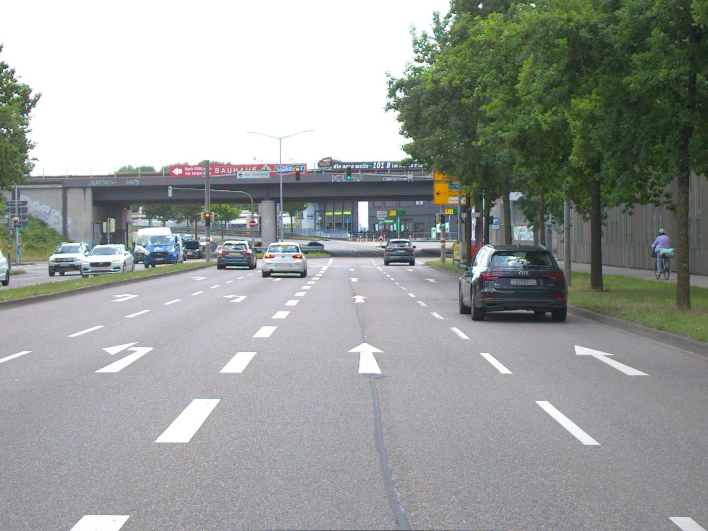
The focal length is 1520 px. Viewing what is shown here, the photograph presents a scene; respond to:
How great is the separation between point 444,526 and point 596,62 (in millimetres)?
22328

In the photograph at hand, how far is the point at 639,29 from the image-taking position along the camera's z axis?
26910 millimetres

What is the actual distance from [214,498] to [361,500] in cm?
86

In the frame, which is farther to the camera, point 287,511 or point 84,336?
point 84,336

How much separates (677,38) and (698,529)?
1902cm

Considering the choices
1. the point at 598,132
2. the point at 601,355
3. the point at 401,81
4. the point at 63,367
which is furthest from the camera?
the point at 401,81

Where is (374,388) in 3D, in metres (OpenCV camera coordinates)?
(0.20, 1.24, 15.42)

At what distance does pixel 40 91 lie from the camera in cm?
7769

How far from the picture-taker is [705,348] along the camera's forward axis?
2108 cm

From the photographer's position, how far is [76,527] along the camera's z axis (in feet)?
26.2

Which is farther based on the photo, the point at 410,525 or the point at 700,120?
the point at 700,120

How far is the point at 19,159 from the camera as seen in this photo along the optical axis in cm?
7488

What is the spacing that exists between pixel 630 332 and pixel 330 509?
56.8 feet

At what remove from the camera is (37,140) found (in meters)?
77.9

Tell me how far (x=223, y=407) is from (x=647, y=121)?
1720 centimetres

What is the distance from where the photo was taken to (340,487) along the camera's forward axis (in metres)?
9.30

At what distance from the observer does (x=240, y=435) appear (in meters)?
11.7

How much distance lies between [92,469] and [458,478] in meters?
2.41

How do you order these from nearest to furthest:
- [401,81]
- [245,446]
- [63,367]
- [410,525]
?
[410,525], [245,446], [63,367], [401,81]

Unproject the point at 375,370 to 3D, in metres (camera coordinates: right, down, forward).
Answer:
(0.25, 1.20, 17.49)

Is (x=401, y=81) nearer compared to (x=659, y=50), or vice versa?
(x=659, y=50)

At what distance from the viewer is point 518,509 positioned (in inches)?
339

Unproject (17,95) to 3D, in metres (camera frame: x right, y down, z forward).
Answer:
(-17.63, -8.87, 79.60)
